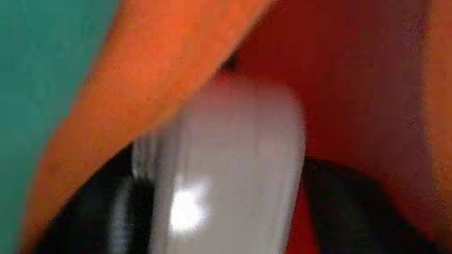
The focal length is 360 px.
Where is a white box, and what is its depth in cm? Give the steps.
Position in the image: (218, 226)
Endpoints: (153, 219), (291, 219)
Span in pixels = 291 - 153 = 138 px
Real span: about 2.6 cm
Depth = focal length * real span / span in pixels = 360 * 2.6 / 138 = 6.8 cm
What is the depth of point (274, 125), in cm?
6.6
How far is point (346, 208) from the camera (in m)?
0.072
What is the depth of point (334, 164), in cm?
8.0
